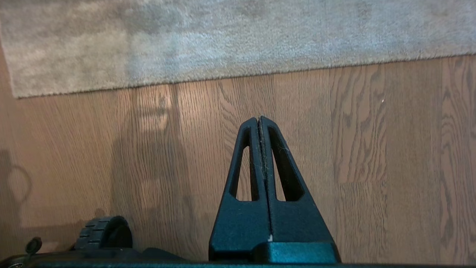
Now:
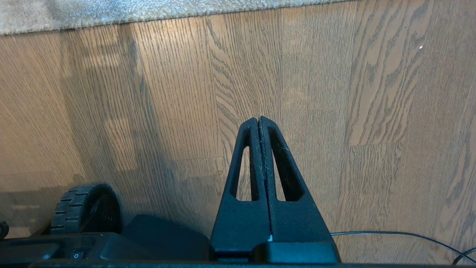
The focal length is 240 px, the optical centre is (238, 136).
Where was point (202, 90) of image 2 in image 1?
[213, 134]
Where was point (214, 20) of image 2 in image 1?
[224, 82]
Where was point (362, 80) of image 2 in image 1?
[341, 126]
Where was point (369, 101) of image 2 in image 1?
[350, 143]
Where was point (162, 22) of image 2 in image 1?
[186, 84]
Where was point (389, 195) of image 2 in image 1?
[384, 233]
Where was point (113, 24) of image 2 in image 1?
[151, 85]
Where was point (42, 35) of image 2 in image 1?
[98, 93]
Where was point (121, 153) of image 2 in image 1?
[140, 188]
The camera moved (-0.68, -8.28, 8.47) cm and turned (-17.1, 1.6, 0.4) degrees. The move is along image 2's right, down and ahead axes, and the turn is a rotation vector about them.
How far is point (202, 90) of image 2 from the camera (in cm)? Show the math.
In image 1: (213, 134)
Lens distortion: small
Without the rotation = (213, 134) rotated by (17.1, -1.6, -0.4) degrees = (204, 60)
Parallax in y = 60 - 90 = -30 px
Pixels from centre = 60 - 136 = -76 px
Depth = (focal length * move down - pixels from centre * move ahead) / parallax = (240 * (-8.28) - (-76) * 8.47) / (-30) = (-1987.2 - (-643.72)) / (-30) = -1343.48 / (-30) = 44.8 cm
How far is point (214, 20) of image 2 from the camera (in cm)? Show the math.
In image 1: (224, 82)
Lens distortion: small
Without the rotation = (224, 82) rotated by (17.1, -1.6, -0.4) degrees = (214, -1)
Parallax in y = -1 - 20 = -21 px
Pixels from centre = -1 - 136 = -137 px
Depth = (focal length * move down - pixels from centre * move ahead) / parallax = (240 * (-8.28) - (-137) * 8.47) / (-21) = (-1987.2 - (-1160.39)) / (-21) = -826.81 / (-21) = 39.4 cm
